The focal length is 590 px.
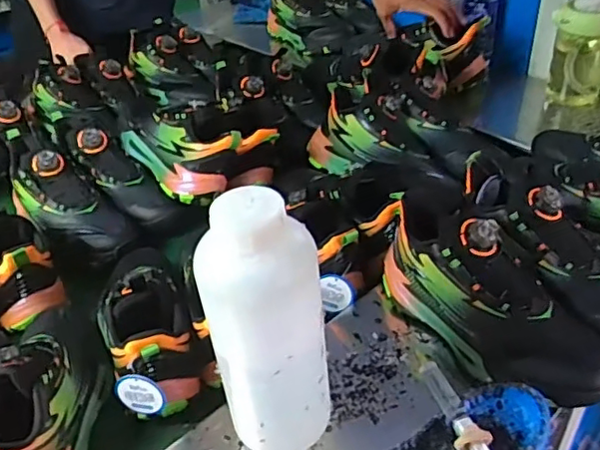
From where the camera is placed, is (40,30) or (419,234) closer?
(419,234)

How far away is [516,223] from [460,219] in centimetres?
7.8

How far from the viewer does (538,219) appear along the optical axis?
2.040ft

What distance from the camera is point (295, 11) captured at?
125.0 cm

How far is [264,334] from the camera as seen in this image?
44.1 centimetres

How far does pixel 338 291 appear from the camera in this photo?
2.228ft

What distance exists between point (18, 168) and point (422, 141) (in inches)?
22.70

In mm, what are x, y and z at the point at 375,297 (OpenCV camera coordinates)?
(89, 86, 696)

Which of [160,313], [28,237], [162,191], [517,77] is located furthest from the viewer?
[517,77]

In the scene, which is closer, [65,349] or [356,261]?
[65,349]

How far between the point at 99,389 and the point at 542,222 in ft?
1.624

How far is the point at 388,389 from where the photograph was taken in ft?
1.922

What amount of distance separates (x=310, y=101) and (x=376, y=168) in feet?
0.880

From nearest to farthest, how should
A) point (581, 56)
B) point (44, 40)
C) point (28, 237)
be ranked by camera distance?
1. point (28, 237)
2. point (581, 56)
3. point (44, 40)

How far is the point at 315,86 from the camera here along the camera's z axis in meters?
1.046

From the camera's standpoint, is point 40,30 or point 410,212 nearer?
point 410,212

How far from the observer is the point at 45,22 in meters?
1.187

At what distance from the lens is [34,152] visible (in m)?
0.821

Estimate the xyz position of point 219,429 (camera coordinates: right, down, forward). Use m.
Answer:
(-0.077, 0.195, 0.560)

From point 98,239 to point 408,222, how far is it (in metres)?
0.414

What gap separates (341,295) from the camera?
68.1 cm

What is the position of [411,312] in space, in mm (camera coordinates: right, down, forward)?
(122, 96, 646)

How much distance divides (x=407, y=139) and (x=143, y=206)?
1.275 feet
